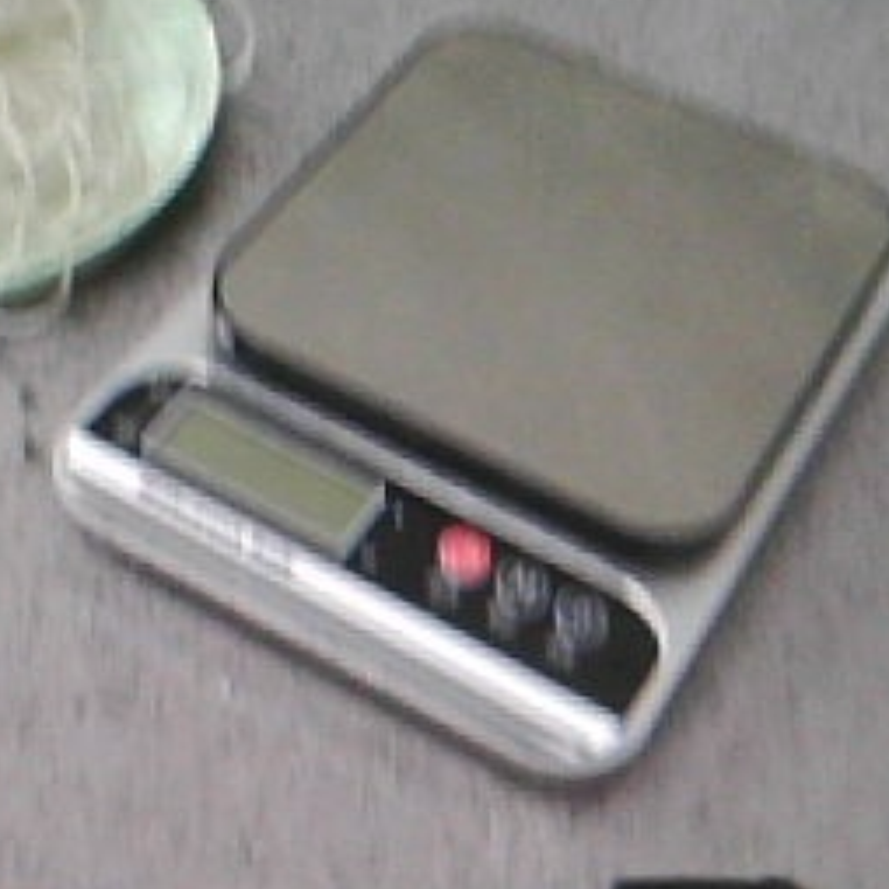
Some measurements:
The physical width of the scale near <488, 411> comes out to 6in.
